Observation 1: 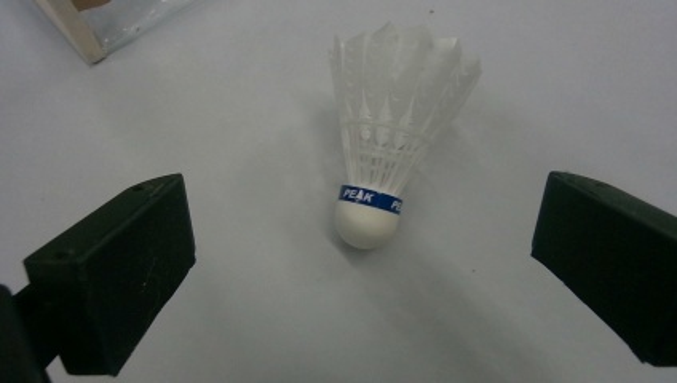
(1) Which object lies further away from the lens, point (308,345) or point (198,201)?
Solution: I think point (198,201).
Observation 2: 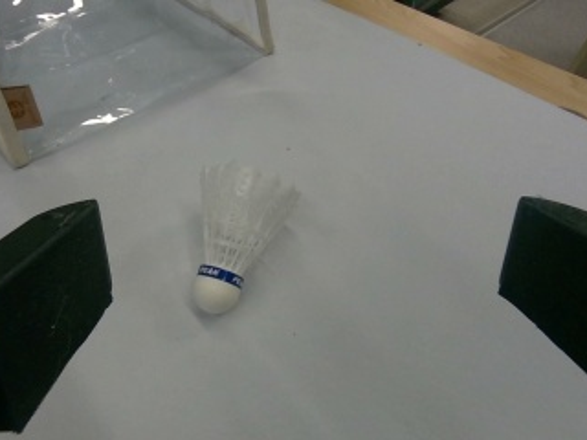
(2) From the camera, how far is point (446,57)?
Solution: Maybe 392 millimeters.
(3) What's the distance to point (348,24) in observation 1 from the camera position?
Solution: I'd say 202 millimeters.
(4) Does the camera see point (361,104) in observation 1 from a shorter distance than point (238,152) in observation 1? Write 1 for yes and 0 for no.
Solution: 1
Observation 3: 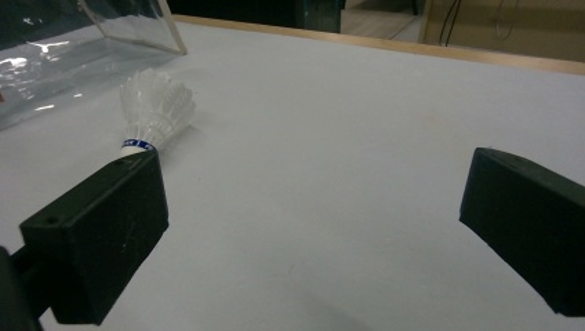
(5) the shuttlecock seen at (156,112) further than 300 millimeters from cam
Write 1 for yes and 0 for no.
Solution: 0
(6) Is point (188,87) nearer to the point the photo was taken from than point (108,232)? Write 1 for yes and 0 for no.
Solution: 0
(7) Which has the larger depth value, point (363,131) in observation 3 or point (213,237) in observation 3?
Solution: Point (363,131) in observation 3 is further.
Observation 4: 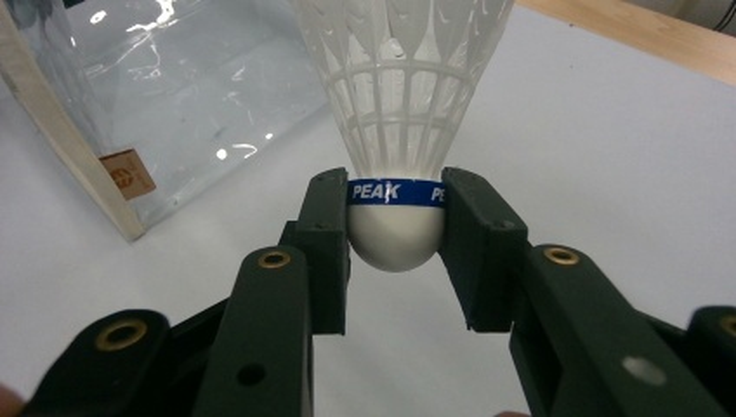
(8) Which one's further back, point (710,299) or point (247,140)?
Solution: My answer is point (247,140).
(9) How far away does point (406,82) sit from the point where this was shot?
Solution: Point (406,82) sits about 85 millimeters away.
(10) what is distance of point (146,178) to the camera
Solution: Its depth is about 217 millimeters.
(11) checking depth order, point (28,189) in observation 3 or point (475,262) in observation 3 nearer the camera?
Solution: Point (475,262) in observation 3 sits closer.
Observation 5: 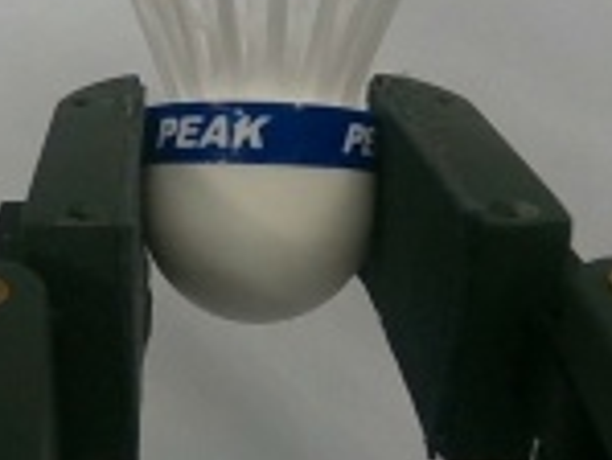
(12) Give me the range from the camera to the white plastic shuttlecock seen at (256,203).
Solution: 88 millimeters or so.
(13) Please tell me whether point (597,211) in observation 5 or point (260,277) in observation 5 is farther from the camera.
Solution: I'd go with point (597,211) in observation 5.
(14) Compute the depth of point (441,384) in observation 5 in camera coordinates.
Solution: 81 millimeters from the camera.
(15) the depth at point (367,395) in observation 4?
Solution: Around 182 millimeters.
